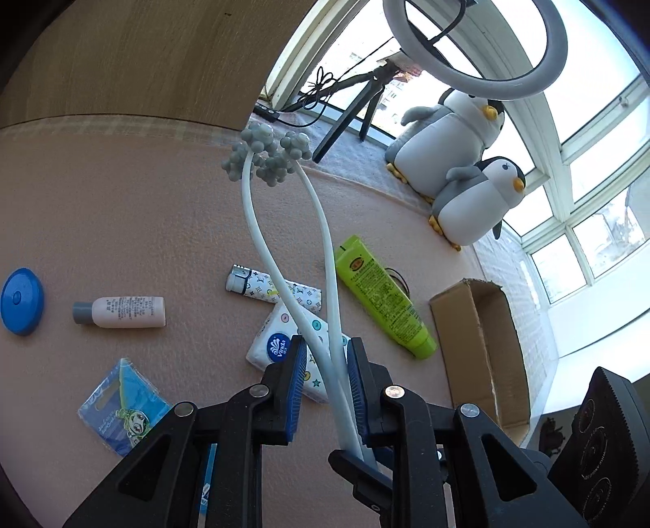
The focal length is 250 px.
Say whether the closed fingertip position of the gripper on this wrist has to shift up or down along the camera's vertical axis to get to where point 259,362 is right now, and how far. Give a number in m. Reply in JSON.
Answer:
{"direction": "down", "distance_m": 0.022}

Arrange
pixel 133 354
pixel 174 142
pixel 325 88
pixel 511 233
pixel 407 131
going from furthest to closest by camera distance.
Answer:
pixel 511 233
pixel 407 131
pixel 325 88
pixel 174 142
pixel 133 354

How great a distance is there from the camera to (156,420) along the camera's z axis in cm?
11.1

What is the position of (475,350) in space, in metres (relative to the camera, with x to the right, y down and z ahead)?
(0.176, 0.087, 0.250)

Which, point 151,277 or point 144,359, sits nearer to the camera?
point 144,359

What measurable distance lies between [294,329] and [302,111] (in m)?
0.403

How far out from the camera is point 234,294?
0.188 metres

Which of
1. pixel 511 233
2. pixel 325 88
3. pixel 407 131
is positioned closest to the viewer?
pixel 325 88

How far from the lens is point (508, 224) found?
105.3 centimetres

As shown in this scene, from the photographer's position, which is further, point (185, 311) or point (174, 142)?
point (174, 142)

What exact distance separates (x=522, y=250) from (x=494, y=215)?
1.221 m

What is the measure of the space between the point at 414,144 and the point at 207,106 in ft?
1.212

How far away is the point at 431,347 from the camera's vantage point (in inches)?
9.81

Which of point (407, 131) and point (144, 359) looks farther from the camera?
point (407, 131)

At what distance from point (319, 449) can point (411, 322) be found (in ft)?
0.514

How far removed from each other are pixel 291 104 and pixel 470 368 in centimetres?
48.0

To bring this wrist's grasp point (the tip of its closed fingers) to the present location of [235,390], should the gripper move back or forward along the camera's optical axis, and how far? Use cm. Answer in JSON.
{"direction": "forward", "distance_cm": 2.5}

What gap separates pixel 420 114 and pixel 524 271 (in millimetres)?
1004

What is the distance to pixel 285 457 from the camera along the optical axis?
5.85 inches

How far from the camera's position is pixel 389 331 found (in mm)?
251

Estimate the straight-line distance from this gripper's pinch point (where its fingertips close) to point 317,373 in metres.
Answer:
0.049

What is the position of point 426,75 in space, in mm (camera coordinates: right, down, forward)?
(212, -427, 369)

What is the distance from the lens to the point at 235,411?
6.6 centimetres

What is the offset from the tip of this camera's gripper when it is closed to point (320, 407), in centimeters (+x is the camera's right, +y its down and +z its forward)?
(-0.4, 7.0, 5.2)

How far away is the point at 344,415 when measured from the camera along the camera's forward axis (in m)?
0.111

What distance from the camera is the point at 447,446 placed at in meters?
0.061

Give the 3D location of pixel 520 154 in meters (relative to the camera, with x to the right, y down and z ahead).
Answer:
(0.662, -0.420, 0.586)
